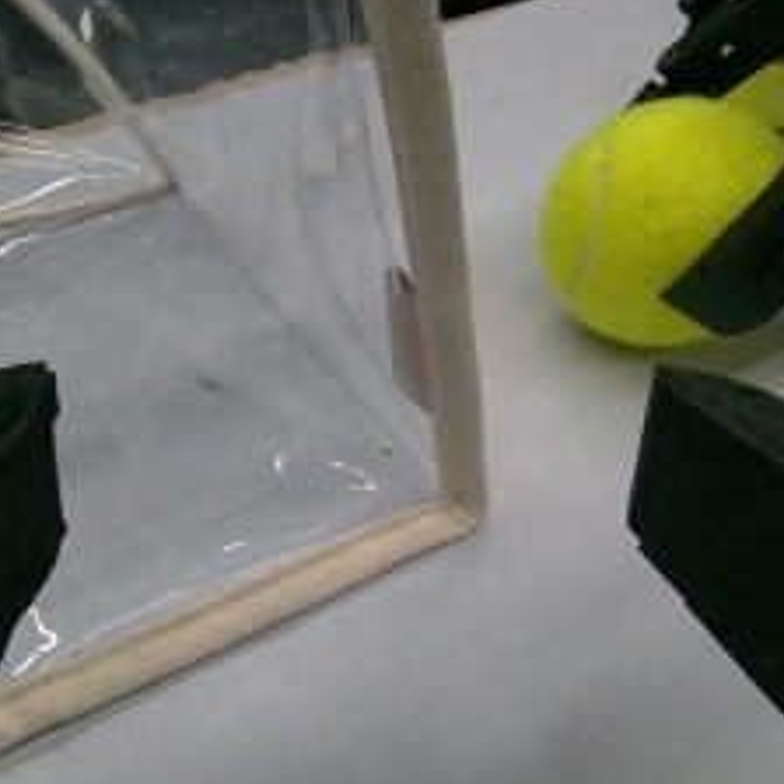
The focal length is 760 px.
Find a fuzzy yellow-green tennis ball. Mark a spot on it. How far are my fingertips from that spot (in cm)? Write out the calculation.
Where the fingertips would meet: pixel (361, 419), depth ≈ 11.2 cm
Fuzzy yellow-green tennis ball: pixel (656, 183), depth ≈ 19.2 cm
Forward = object depth - fingertip depth = 19.2 - 11.2 = 8.0 cm
Right of the fingertips ≈ 8.2 cm
Down from the fingertips ≈ -5.9 cm
Straight-line distance = sqrt(forward^2 + right^2 + down^2) = sqrt(8.0^2 + 8.2^2 + (-5.9)^2) = 12.9 cm
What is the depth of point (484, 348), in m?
0.239
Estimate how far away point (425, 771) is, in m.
0.140
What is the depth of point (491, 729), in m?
0.145
